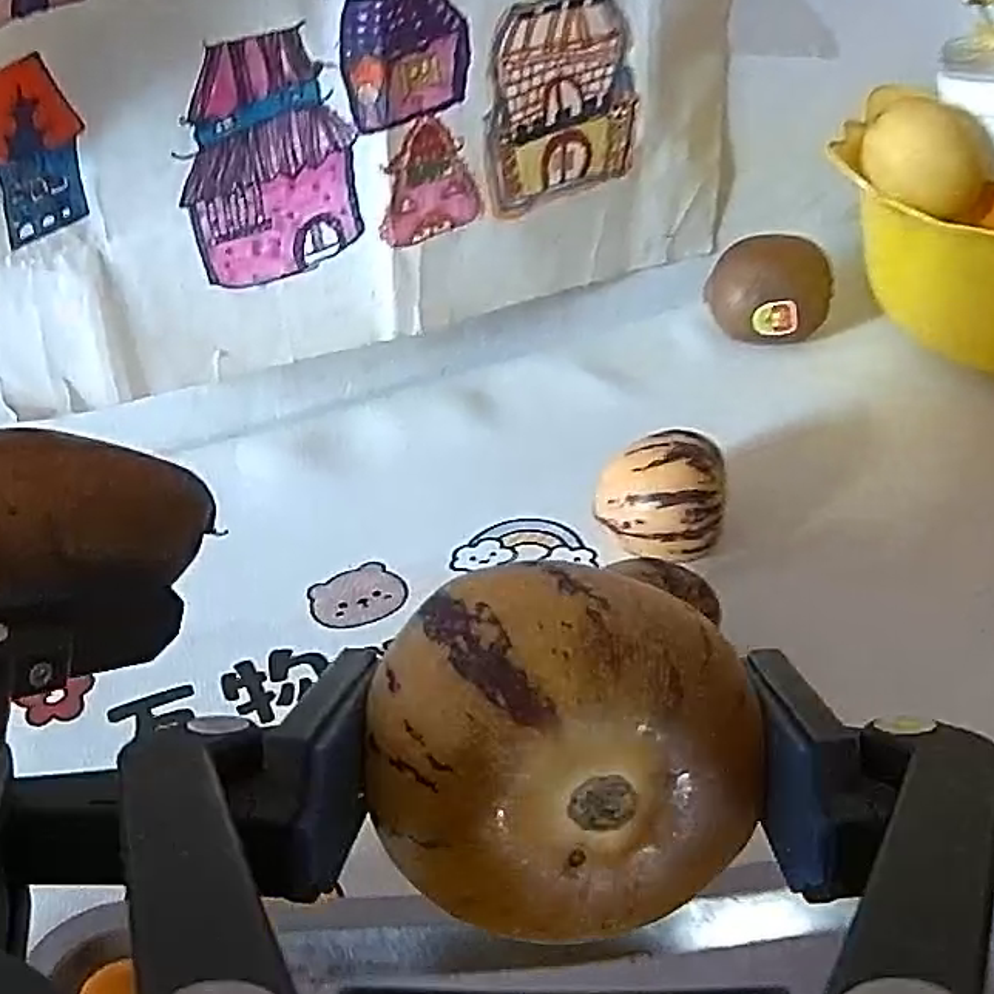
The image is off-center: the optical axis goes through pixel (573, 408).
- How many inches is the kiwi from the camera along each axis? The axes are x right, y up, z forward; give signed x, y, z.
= (4.1, 2.1, 22.4)
